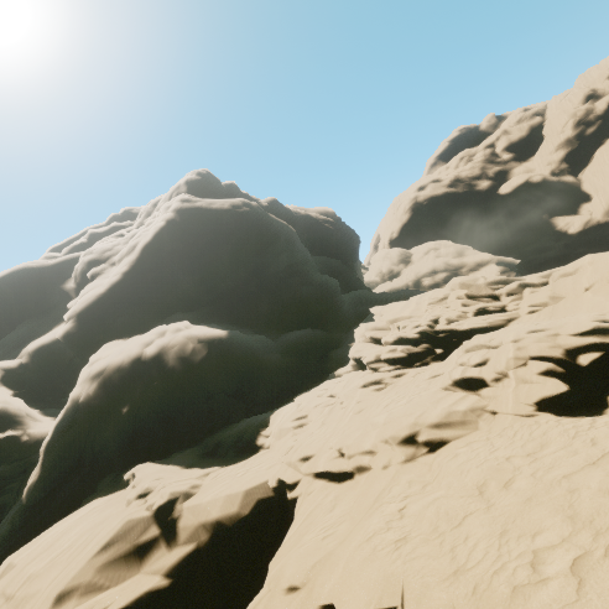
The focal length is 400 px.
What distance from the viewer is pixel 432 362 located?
16517 mm

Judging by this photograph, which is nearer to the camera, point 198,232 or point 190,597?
point 190,597

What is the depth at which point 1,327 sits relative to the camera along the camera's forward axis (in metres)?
41.9

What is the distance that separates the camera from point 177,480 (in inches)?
602

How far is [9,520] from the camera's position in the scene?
702 inches

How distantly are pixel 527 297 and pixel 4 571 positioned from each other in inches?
887

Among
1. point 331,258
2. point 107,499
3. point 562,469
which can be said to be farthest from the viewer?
point 331,258

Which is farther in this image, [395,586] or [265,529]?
[265,529]

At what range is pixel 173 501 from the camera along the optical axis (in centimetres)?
1394

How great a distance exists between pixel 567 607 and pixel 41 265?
4956 cm

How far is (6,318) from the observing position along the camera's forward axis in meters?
41.6

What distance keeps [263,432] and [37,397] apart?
66.2 ft

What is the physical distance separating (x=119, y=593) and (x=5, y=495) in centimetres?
1631

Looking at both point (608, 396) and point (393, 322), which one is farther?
point (393, 322)

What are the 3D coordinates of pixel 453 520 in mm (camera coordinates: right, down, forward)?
(2417, 3483, 6418)

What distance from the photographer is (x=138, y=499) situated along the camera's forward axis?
580 inches

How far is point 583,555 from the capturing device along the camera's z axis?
4.43 metres

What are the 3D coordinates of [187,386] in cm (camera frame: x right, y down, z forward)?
(-606, 426, 2088)

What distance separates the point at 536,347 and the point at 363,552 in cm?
778

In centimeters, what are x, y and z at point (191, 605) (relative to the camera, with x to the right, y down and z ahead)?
(-321, 858, 1158)

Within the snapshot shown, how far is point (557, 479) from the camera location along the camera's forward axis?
20.6 ft

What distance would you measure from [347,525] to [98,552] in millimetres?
9070

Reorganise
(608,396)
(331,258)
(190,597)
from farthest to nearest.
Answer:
(331,258)
(190,597)
(608,396)
